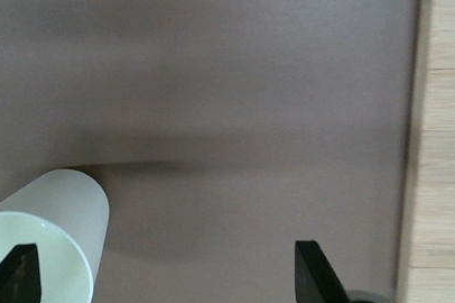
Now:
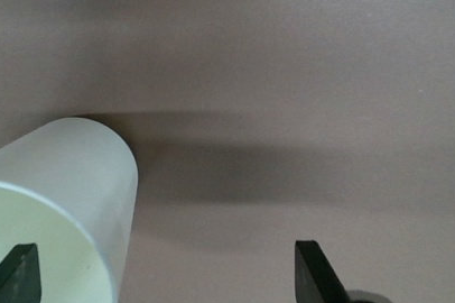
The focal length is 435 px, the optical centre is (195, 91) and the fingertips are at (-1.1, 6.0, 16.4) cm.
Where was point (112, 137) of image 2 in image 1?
[93, 183]
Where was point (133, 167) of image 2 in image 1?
[106, 204]
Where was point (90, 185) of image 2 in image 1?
[78, 214]
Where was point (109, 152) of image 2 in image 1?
[90, 193]
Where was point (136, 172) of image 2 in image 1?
[108, 207]
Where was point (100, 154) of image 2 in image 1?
[84, 194]
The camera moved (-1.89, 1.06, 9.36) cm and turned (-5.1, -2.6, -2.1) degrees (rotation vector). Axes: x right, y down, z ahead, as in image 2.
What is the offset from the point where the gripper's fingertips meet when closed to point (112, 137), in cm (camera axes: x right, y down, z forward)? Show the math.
In image 1: (93, 183)
Lens distortion: small
Without the rotation = (93, 183) rotated by (5.1, 2.6, 2.1) degrees = (112, 139)
Parallax in y = 139 - 137 = 2 px, too small to triangulate
Depth ~ 19.5 cm
Right of the camera = (x - centre x) * depth / focal length = (112 - 195) * 19.5 / 435 = -3.7 cm
Down from the camera = (y - centre y) * depth / focal length = (137 - 91) * 19.5 / 435 = 2.1 cm
Offset = (right, down, depth) - fingertips = (-3.7, 2.1, 19.5) - (-1.1, 6.0, 16.4) = (-2.6, -3.9, 3.1) cm
Between the fingers? no
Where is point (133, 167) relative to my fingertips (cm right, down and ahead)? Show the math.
In image 1: (106, 204)
Lens distortion: small
Without the rotation = (106, 204) rotated by (5.1, 2.6, 2.1) degrees = (125, 160)
Parallax in x = 125 - 133 = -8 px, too small to triangulate
Depth ~ 19.8 cm
Right of the camera = (x - centre x) * depth / focal length = (133 - 195) * 19.8 / 435 = -2.8 cm
Down from the camera = (y - centre y) * depth / focal length = (167 - 91) * 19.8 / 435 = 3.5 cm
Offset = (right, down, depth) - fingertips = (-2.8, 3.5, 19.8) - (-1.1, 6.0, 16.4) = (-1.7, -2.5, 3.4) cm
Between the fingers? no
